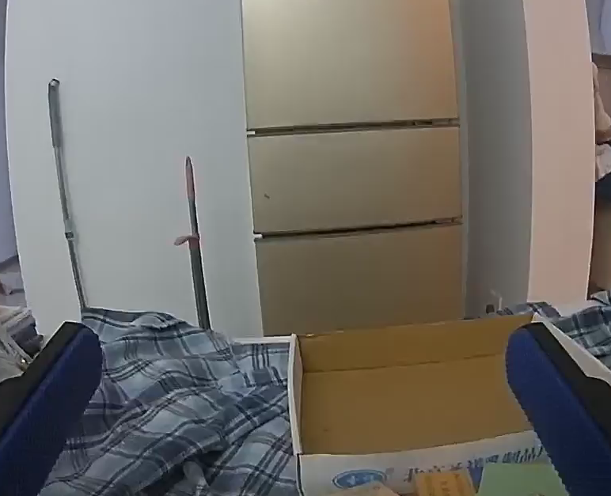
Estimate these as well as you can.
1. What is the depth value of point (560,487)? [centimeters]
approximately 22.7 cm
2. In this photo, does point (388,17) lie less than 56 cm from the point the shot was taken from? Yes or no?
no
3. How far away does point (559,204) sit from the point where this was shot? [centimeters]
approximately 128.6 cm
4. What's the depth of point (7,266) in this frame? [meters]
approximately 3.279 m
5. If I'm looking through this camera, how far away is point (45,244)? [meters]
approximately 1.628 m
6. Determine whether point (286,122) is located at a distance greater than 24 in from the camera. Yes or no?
yes
